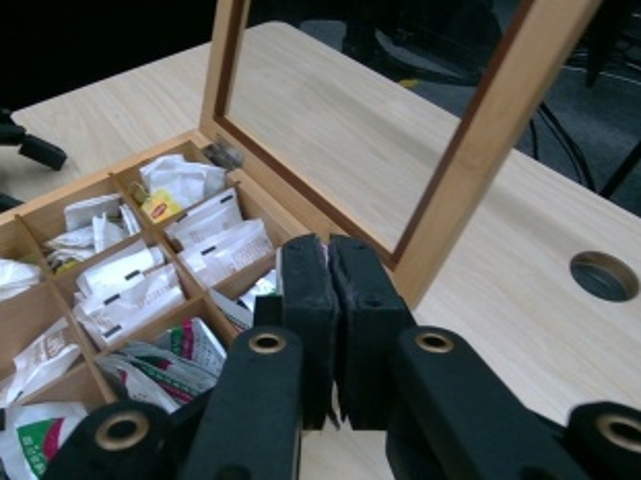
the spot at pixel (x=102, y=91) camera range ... 53.6cm
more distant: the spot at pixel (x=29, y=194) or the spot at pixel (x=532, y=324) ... The spot at pixel (x=29, y=194)
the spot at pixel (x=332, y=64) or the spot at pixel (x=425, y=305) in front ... The spot at pixel (x=332, y=64)
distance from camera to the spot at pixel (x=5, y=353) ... 26.7cm
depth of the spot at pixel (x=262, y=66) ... 31.3cm
